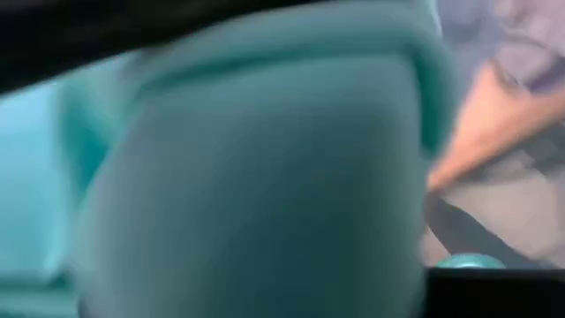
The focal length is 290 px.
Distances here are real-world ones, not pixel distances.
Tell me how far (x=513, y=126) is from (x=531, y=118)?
17 millimetres

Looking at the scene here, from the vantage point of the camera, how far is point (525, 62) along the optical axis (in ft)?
0.72

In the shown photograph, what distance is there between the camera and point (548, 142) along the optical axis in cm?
26.3

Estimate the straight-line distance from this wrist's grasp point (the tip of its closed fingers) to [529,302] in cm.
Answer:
7.6

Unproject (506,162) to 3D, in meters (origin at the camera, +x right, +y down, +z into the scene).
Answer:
(0.209, 0.001, 0.267)

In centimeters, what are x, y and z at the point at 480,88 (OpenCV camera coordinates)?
(16.3, -6.1, 23.5)

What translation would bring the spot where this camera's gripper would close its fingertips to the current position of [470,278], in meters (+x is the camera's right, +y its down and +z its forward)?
(0.013, -0.004, -0.074)

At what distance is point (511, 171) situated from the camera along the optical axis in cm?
27.0

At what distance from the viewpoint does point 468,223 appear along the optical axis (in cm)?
28.8

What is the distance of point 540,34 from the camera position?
20.9 centimetres

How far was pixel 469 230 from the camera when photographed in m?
0.29

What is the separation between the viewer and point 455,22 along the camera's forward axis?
0.20 m

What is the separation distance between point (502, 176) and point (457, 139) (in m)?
0.07

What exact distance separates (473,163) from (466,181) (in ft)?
0.06

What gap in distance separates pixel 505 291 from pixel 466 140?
258 mm

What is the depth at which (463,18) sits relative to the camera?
20.3 cm

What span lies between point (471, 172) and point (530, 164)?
0.06 meters

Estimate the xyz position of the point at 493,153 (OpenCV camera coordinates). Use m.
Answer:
(0.193, -0.008, 0.262)

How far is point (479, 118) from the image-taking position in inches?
9.69
